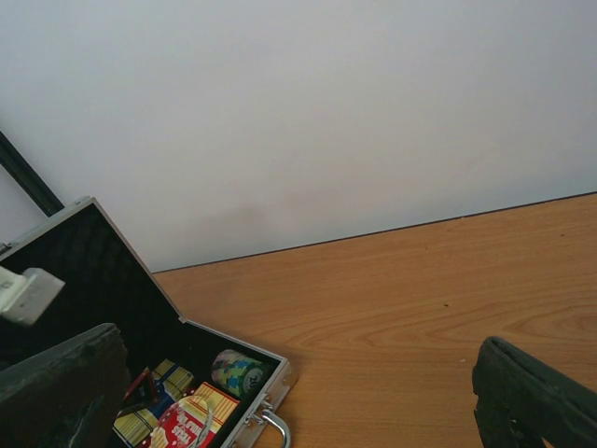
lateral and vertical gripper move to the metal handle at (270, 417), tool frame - left 3 cm / down 24 cm
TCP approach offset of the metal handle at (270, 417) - 14 cm
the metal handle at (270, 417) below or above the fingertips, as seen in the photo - below
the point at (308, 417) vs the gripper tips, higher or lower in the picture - lower
